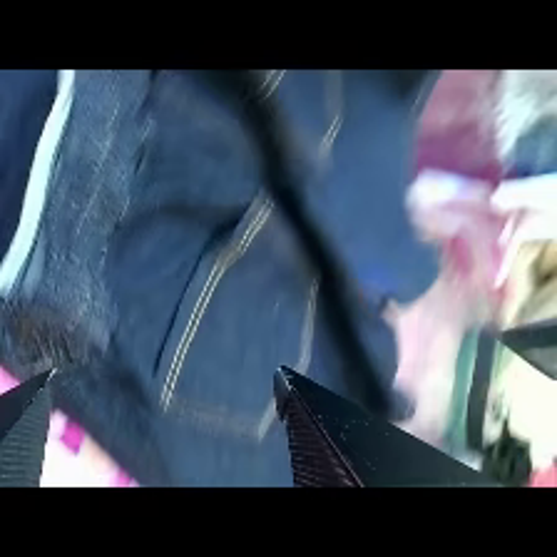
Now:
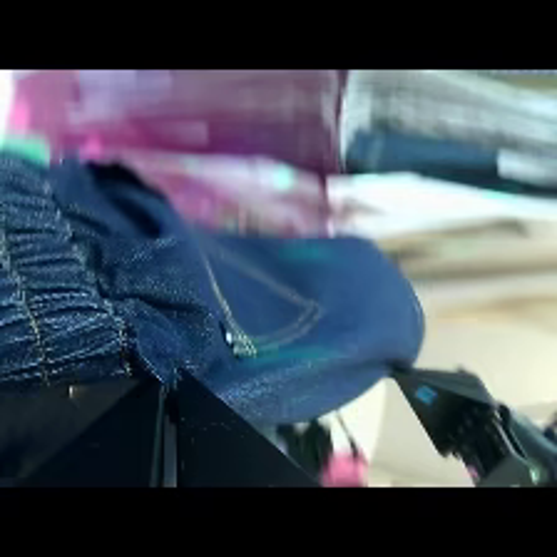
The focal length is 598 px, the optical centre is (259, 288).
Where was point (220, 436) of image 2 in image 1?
on the gripper
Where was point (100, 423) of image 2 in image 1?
on the gripper
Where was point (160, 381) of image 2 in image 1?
on the gripper
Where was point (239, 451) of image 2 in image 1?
on the gripper
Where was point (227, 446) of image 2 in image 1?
on the gripper
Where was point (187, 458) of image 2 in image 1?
on the gripper
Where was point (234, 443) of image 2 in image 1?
on the gripper
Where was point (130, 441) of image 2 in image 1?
on the gripper
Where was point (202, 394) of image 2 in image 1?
on the gripper
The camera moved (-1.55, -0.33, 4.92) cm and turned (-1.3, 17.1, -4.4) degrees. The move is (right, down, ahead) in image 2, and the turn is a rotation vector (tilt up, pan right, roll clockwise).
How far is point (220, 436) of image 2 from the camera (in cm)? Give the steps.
In image 1: it moves with the camera, so can't triangulate
Depth ≈ 11.7 cm
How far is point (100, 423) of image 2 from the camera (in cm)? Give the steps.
In image 1: it moves with the camera, so can't triangulate
Depth ≈ 12.1 cm
